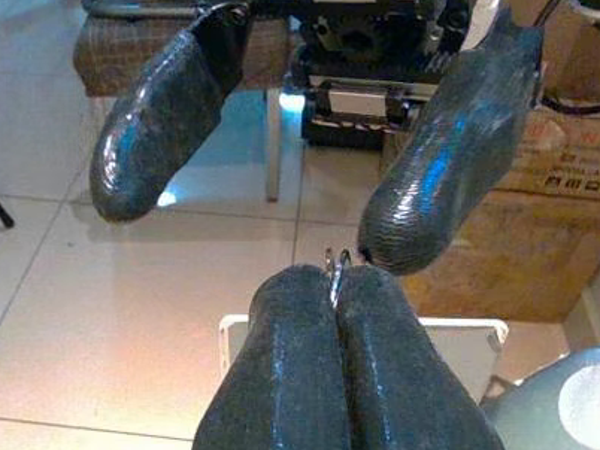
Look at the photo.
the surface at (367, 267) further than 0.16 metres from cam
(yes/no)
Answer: no
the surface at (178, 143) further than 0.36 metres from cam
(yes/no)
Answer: no
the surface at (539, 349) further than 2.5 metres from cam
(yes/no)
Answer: no
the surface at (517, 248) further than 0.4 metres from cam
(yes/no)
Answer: yes
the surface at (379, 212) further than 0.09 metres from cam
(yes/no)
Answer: yes
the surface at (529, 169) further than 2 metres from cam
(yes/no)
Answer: no
